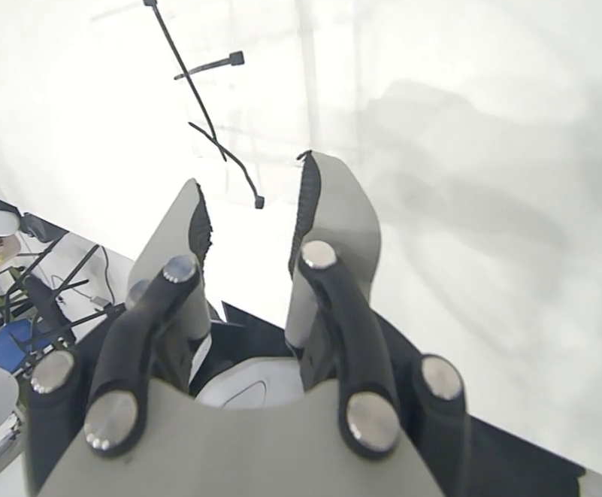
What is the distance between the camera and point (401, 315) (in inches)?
7.85

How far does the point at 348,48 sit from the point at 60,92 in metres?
0.276

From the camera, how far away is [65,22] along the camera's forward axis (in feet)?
0.680

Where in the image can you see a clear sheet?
[279, 6]

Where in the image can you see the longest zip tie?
(182, 60)

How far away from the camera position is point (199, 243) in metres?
0.105

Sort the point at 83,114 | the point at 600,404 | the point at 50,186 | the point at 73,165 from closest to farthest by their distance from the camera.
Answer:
the point at 600,404 < the point at 83,114 < the point at 73,165 < the point at 50,186

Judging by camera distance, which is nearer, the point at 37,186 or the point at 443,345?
the point at 443,345

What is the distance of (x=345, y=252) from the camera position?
0.097 m

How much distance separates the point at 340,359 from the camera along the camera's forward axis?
0.073 meters

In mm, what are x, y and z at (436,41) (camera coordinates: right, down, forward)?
(49, -75, 119)

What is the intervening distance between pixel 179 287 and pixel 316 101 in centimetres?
11.2

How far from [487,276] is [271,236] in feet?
0.373

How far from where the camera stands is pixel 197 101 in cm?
18.8

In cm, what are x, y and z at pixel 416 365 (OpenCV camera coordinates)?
(2.3, 2.2, 7.8)

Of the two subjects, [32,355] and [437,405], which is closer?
[437,405]

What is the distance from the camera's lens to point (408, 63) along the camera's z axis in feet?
0.415

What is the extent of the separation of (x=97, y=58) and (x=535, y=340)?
30.7 centimetres

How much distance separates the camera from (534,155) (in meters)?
0.127
